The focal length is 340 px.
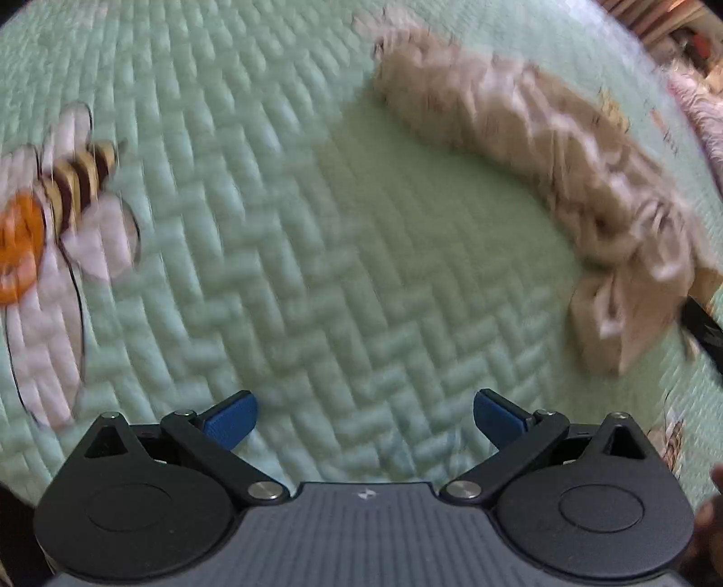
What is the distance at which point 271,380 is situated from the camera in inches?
5.60

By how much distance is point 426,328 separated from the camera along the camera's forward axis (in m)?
0.17

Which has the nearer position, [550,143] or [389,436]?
[389,436]

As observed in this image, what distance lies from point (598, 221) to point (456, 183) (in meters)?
0.13

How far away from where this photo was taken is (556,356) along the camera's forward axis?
18.7 cm

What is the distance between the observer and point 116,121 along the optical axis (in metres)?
0.14

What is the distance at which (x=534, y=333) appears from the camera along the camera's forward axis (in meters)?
0.18

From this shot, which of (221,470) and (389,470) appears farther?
(389,470)

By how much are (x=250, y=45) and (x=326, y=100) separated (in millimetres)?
80

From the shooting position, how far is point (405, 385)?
6.24 inches

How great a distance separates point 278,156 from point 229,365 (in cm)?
10.8

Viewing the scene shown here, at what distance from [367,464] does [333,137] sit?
0.17 metres

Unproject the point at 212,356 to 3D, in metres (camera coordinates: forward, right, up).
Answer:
(0.136, -0.067, -0.019)

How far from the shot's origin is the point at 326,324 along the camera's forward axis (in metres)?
0.15

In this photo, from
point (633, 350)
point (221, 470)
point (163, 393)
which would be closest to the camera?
point (221, 470)

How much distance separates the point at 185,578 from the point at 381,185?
0.593 ft

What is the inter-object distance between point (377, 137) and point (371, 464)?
0.578ft

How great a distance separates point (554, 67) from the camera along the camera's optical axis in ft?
0.91

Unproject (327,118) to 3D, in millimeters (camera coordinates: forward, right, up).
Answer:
(173, -22, 113)

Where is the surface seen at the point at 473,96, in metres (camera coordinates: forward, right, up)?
(0.182, 0.071, 0.143)

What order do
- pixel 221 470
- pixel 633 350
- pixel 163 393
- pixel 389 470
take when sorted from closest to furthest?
1. pixel 221 470
2. pixel 163 393
3. pixel 389 470
4. pixel 633 350

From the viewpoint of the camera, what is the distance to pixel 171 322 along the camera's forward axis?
0.13m

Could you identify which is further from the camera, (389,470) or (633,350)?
(633,350)
